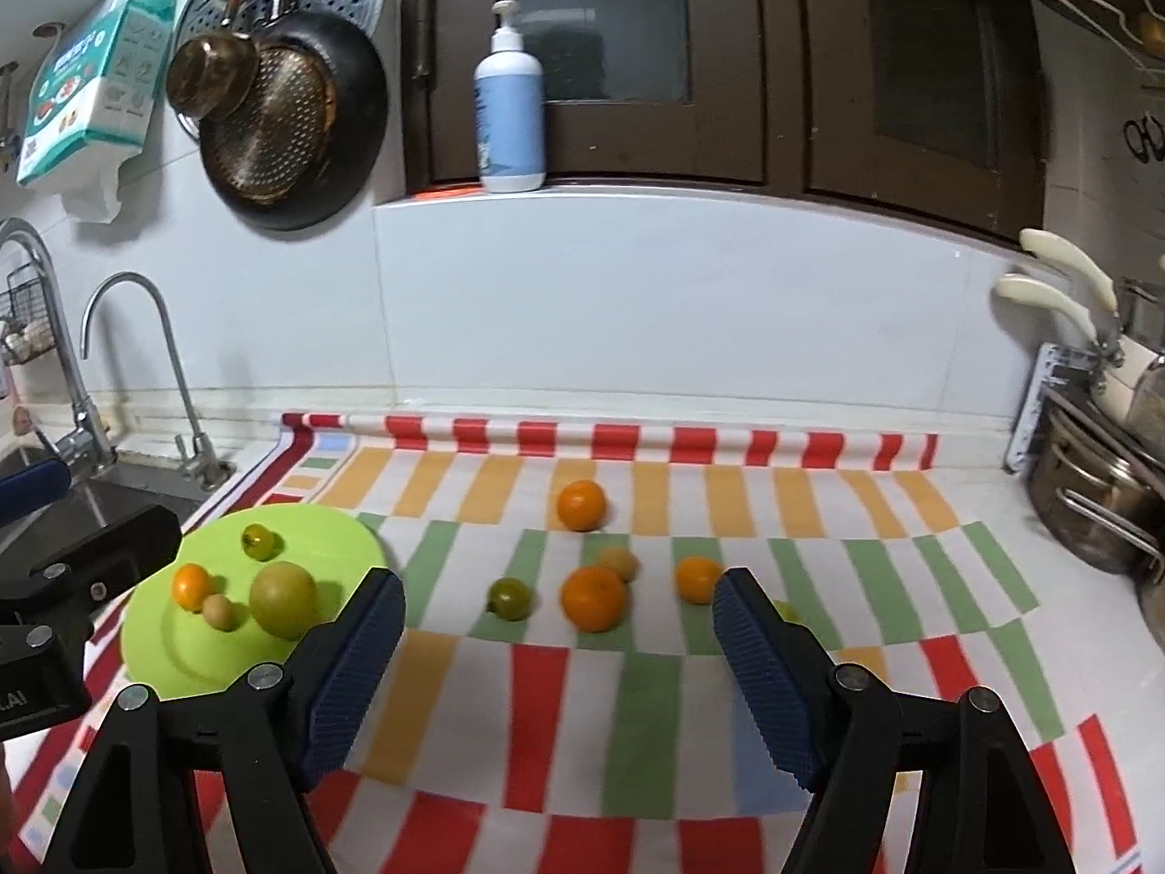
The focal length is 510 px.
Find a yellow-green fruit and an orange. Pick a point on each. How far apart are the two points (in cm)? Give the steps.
Yellow-green fruit: pixel (285, 597), depth ≈ 26.8 cm
Orange: pixel (593, 597), depth ≈ 29.2 cm
Gap in the image plane ≈ 19.0 cm
Depth gap = 29.2 - 26.8 = 2.4 cm
Distance = sqrt(gap in the image plane^2 + depth gap^2) = sqrt(19.0^2 + 2.4^2) = 19.2 cm
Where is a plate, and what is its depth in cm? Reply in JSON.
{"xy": [175, 653], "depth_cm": 25.1}
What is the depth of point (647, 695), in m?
0.26
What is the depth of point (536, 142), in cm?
39.5
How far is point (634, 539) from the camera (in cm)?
38.4
